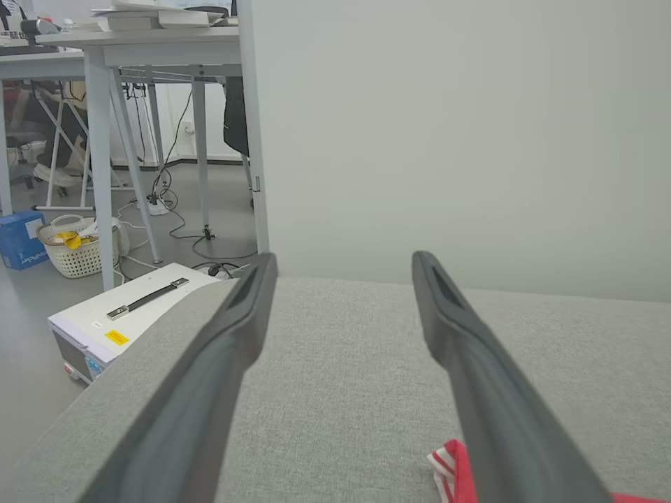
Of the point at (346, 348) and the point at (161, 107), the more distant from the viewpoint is the point at (161, 107).
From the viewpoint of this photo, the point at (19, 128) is 1657 mm away.
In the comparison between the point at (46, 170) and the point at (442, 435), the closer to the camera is the point at (442, 435).
